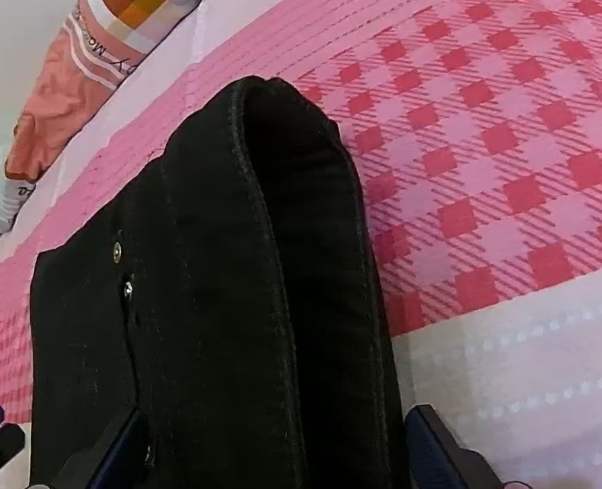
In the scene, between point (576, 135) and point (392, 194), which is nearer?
point (576, 135)

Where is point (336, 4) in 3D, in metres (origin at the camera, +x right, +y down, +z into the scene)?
(0.025, -0.158, 0.229)

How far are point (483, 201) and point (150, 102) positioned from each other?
0.33 m

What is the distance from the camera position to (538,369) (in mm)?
95

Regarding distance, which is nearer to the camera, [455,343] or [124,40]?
[455,343]

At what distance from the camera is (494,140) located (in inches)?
5.16

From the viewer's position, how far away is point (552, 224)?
108 millimetres

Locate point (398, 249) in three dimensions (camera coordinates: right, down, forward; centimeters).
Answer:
(3.4, 0.1, 13.8)

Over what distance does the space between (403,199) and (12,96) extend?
30.67 inches

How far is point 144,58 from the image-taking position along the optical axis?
1.435ft

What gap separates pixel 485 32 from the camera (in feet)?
0.50

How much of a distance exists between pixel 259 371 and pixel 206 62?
297mm

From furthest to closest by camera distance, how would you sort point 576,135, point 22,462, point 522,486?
1. point 22,462
2. point 576,135
3. point 522,486

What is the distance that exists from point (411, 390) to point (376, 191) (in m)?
0.07

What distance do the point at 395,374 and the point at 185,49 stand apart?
36.8 centimetres

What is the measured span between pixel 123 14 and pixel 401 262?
0.44 meters

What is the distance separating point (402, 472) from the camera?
0.10m

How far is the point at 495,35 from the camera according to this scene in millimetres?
147

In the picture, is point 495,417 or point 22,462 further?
point 22,462

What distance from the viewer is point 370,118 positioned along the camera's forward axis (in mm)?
171

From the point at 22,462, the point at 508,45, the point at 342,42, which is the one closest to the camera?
the point at 508,45

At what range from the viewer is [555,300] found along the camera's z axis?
0.10 m

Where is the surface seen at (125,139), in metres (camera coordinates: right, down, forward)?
(-0.166, -0.105, 0.354)
